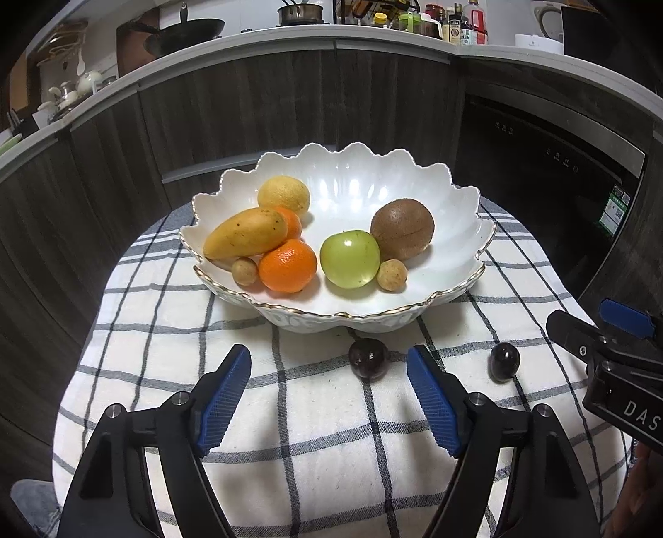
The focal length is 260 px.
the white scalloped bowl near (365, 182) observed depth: 312 mm.
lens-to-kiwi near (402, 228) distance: 201 mm.
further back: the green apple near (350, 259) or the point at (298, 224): The point at (298, 224).
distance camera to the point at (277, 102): 570 mm.
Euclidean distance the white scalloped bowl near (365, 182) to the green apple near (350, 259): 171 mm.
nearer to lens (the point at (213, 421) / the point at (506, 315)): The point at (213, 421).
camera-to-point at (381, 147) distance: 703 mm.
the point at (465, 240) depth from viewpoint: 205 mm.
